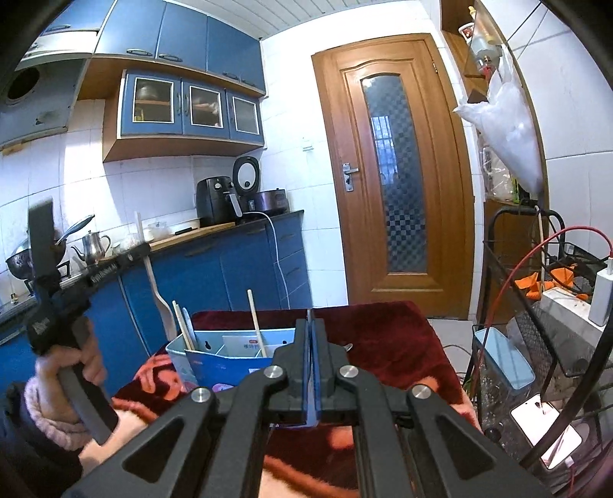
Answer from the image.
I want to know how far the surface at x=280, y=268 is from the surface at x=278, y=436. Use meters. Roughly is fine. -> Around 1.2 m
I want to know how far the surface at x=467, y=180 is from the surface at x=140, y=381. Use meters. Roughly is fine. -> Around 1.6 m
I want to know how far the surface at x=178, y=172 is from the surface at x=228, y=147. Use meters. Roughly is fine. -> Around 0.4 m
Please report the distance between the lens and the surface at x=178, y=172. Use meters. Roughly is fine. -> Around 1.3 m
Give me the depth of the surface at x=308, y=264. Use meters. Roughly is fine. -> Around 1.7 m
